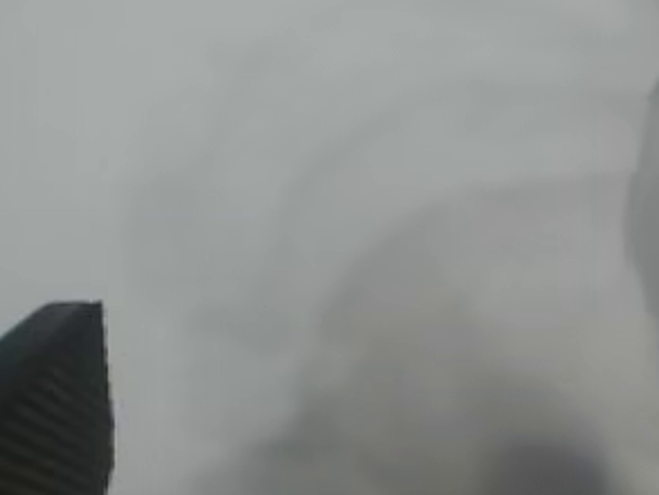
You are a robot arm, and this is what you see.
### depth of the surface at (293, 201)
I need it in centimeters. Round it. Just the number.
18

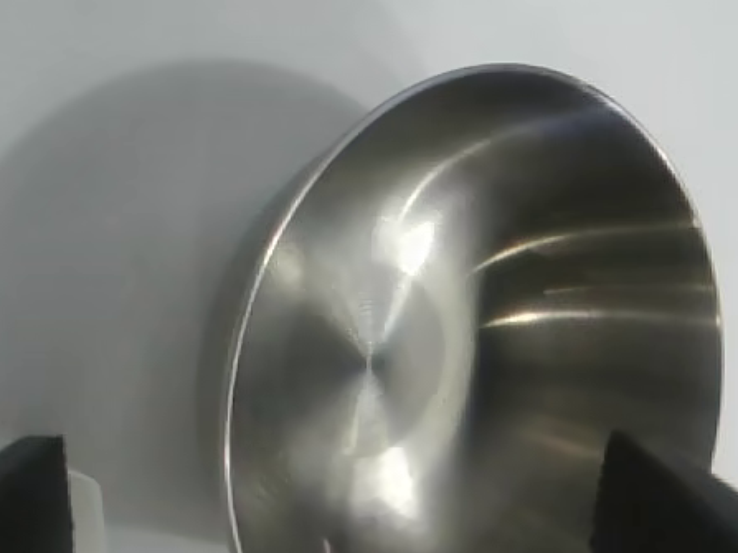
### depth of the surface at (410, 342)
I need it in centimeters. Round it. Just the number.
36

